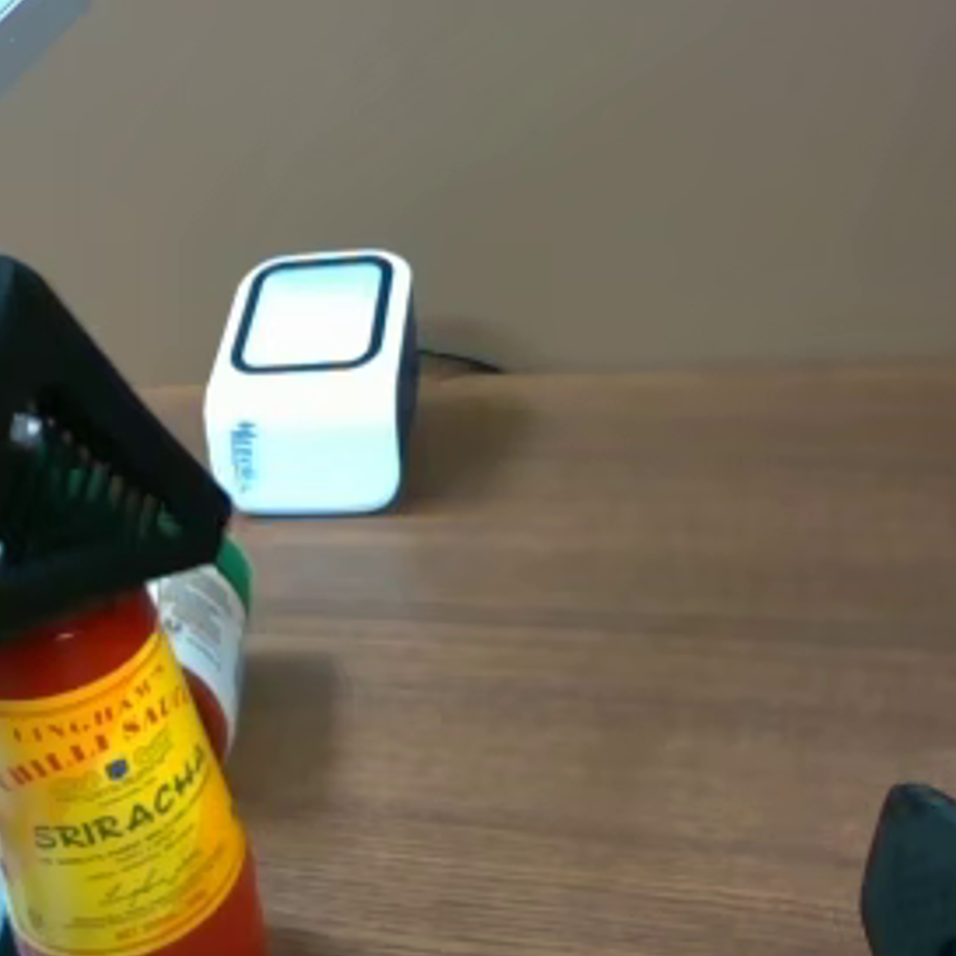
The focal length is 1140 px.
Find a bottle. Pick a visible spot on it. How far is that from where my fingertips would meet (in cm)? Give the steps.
Where the fingertips would meet: pixel (316, 837), depth: about 9.5 cm
Bottle: pixel (131, 877), depth: about 23.9 cm
Forward = object depth - fingertip depth = 23.9 - 9.5 = 14.4 cm
Right of the fingertips: about -3.9 cm
Down from the fingertips: about 6.2 cm
Total distance = sqrt(forward^2 + right^2 + down^2) = sqrt(14.4^2 + (-3.9)^2 + 6.2^2) = 16.2 cm
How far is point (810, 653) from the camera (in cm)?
38.5
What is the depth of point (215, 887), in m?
0.26
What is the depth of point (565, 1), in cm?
53.7
